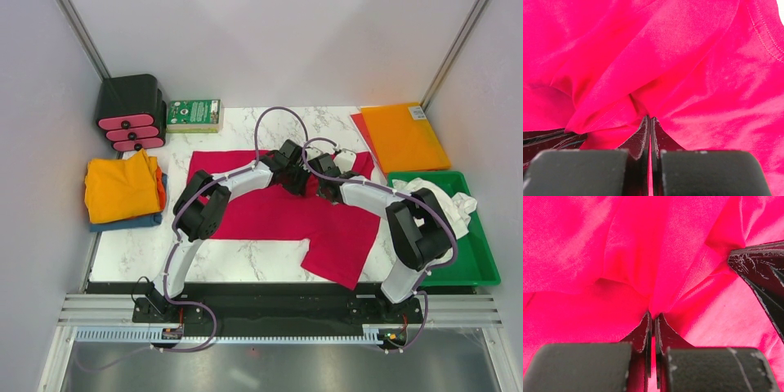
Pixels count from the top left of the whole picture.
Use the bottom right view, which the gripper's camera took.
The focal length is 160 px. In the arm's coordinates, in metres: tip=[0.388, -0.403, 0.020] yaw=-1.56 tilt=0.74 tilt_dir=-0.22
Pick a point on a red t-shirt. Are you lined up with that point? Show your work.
Red t-shirt: pixel (584, 249)
Going straight down, the gripper lands at: (653, 314)
Error right in the picture ≈ -0.053 m
Error up in the picture ≈ 0.056 m
Picture right, in the arm's axes = (cos(yaw), sin(yaw)) = (cos(-1.56), sin(-1.56)) = (0.011, -1.000)
Picture up, in the arm's axes = (-sin(yaw), cos(yaw)) = (1.000, 0.011)
Move = error right × picture right + error up × picture up = -0.053 × (0.011, -1.000) + 0.056 × (1.000, 0.011) = (0.055, 0.054) m
Target = tip + move = (0.388, -0.403) + (0.055, 0.054) = (0.443, -0.349) m
Distance to move = √(0.055² + 0.054²) = 0.077 m
Lined up (within 0.02 m)? 0.077 ≥ 0.02, so no
